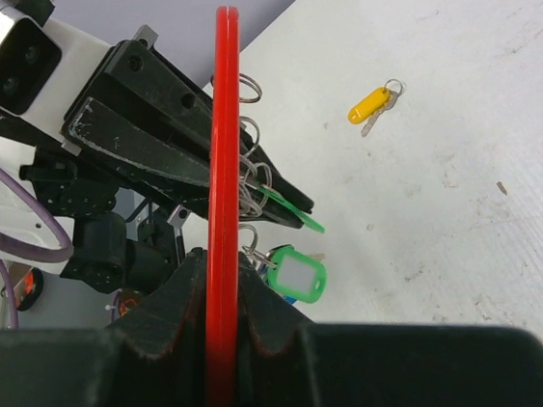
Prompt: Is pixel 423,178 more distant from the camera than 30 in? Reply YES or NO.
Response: NO.

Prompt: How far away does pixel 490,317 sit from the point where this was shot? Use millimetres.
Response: 319 mm.

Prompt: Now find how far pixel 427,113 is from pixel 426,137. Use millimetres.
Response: 25 mm.

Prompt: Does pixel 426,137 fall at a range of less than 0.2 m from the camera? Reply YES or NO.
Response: NO.

